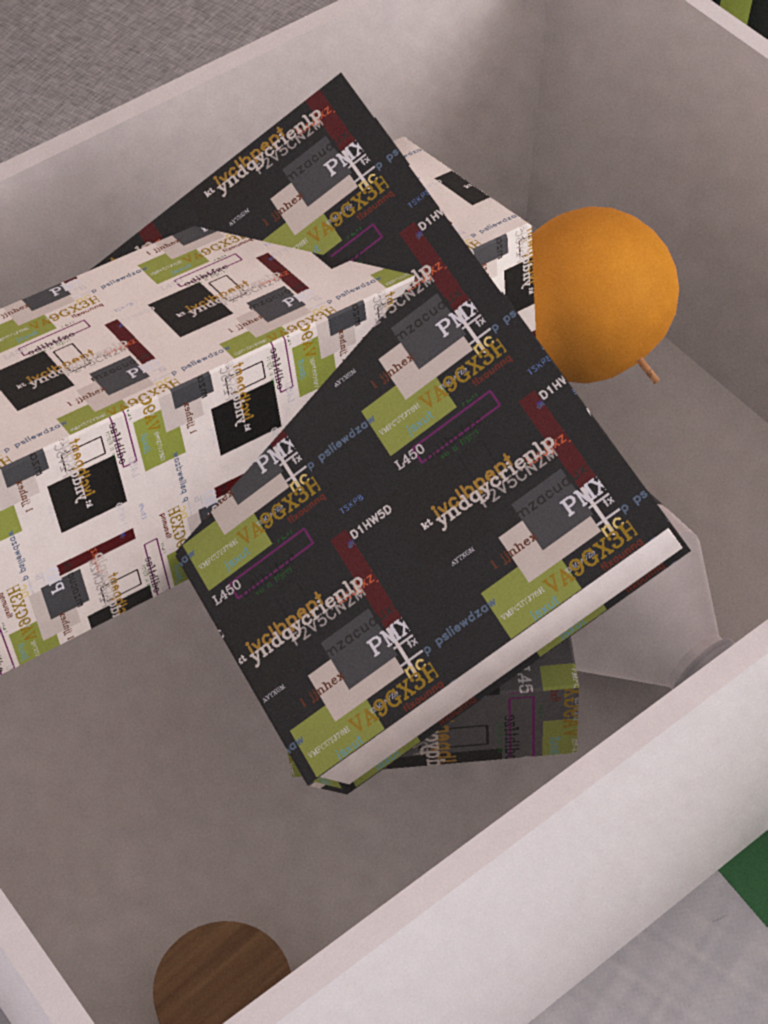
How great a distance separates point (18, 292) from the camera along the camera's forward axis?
612mm

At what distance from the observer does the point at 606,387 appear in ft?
2.42

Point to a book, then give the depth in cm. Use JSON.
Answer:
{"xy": [403, 471], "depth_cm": 49.6}

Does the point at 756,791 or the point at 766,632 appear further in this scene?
the point at 756,791

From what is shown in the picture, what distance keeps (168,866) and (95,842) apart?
29 millimetres

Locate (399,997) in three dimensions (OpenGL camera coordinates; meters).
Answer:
(0.004, -0.131, -0.453)

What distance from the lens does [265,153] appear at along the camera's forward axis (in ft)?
1.77

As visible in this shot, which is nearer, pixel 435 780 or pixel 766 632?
pixel 766 632

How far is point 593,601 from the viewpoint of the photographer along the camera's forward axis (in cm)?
49.2

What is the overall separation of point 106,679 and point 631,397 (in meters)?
0.26

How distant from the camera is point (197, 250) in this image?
0.53 m

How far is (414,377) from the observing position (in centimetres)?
50.2

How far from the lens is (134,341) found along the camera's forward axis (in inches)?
19.66

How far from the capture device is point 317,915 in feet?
1.94

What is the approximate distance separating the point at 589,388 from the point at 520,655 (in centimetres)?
26.3

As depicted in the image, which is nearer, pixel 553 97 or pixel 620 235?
pixel 620 235

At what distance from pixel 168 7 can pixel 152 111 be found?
139.6 centimetres

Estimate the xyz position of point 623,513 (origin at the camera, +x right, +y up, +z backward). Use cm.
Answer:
(6.7, 0.0, -47.0)
